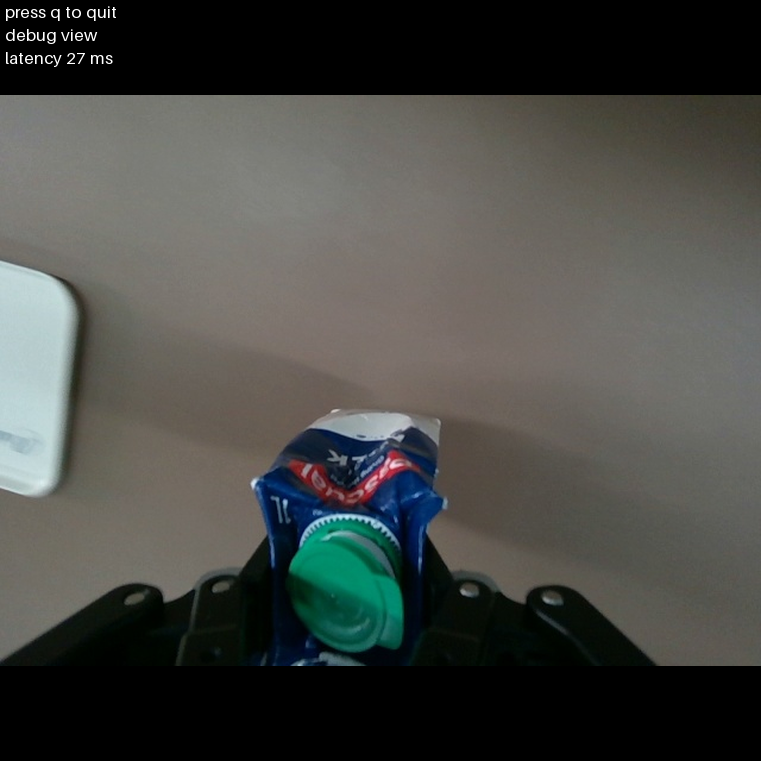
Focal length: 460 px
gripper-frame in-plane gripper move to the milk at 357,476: right 2 mm, then up 33 mm
